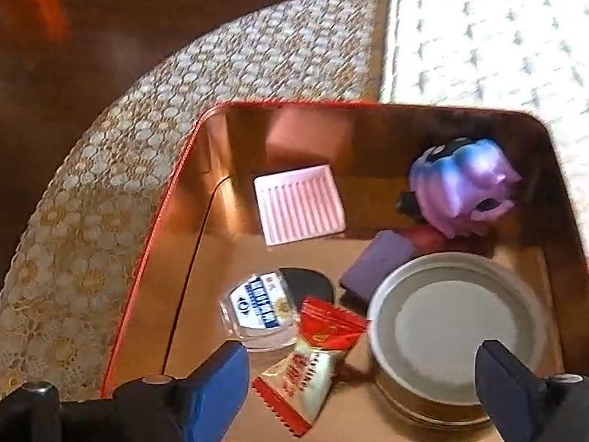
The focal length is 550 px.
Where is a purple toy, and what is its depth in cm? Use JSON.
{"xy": [464, 180], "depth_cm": 25.8}
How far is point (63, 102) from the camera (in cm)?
122.9
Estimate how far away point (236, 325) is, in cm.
23.5
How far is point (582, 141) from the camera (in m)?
0.36
